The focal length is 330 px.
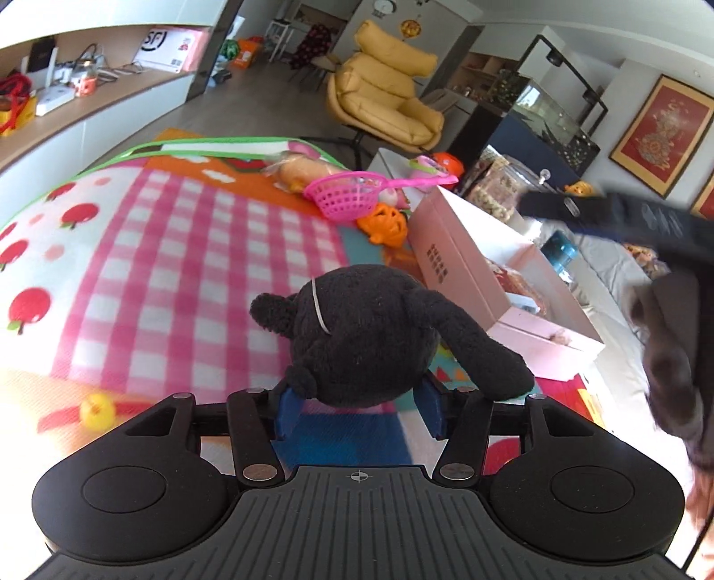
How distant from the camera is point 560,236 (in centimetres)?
53.8

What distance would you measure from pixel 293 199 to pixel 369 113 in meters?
1.606

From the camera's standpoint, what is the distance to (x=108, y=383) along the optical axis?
115 millimetres

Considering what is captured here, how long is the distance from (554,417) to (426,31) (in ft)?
19.475

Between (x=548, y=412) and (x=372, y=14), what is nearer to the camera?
(x=548, y=412)

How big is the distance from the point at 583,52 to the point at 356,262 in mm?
4206

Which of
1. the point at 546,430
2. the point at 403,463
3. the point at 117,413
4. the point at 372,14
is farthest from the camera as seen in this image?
the point at 372,14

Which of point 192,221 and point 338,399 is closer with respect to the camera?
point 338,399

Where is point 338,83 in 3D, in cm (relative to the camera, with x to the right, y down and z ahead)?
(-10.8, -116.5, 158.9)

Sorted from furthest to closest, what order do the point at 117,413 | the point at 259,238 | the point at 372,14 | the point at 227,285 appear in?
the point at 372,14
the point at 259,238
the point at 227,285
the point at 117,413

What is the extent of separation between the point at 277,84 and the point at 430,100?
2.150 meters

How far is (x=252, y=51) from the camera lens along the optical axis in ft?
10.053

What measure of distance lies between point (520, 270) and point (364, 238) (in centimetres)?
26.1

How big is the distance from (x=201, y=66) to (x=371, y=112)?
1.162 m

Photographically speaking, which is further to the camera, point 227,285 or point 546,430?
point 227,285

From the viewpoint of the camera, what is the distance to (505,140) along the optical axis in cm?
200.5

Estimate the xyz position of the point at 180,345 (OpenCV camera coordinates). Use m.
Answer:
(-0.090, 0.026, 0.150)

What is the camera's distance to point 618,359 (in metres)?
1.039

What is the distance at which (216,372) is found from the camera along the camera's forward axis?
153mm

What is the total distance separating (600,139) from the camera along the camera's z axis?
80.94 inches

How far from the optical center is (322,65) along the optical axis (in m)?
3.141

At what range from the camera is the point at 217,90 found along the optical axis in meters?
2.107

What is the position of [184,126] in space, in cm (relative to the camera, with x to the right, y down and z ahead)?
(-93.1, -89.8, 144.7)
